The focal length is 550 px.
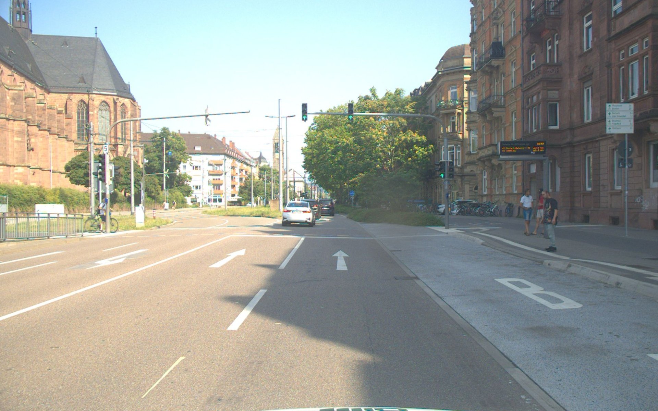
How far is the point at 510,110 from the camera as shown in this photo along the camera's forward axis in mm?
41388

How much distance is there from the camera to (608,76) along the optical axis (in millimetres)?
26997

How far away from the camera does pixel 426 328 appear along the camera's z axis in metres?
6.79

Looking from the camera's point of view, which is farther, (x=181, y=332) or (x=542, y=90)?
(x=542, y=90)

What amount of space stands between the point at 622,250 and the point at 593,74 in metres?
16.0

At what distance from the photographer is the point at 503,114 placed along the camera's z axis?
141 feet

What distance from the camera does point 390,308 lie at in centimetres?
819

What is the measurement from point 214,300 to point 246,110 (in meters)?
19.6

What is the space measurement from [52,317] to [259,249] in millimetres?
10013

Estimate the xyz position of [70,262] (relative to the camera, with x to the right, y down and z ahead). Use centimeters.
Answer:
(-677, 147, 1422)

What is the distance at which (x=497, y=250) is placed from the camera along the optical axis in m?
15.8

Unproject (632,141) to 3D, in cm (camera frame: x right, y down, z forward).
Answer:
(1284, -246, 2380)

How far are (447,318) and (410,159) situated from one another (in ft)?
198

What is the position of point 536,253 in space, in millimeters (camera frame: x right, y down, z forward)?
(5249, 1268, 14347)

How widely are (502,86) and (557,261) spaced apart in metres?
34.9

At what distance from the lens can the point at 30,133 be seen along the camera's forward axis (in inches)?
3022

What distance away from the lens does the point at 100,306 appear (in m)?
7.93

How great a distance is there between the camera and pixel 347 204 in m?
69.3

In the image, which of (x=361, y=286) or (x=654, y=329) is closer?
(x=654, y=329)

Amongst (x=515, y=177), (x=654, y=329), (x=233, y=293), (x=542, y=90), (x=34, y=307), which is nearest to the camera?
(x=654, y=329)

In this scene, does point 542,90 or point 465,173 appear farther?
point 465,173

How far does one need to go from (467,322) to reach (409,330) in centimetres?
97

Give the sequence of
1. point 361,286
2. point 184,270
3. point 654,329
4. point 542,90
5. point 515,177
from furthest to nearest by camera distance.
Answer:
point 515,177 → point 542,90 → point 184,270 → point 361,286 → point 654,329
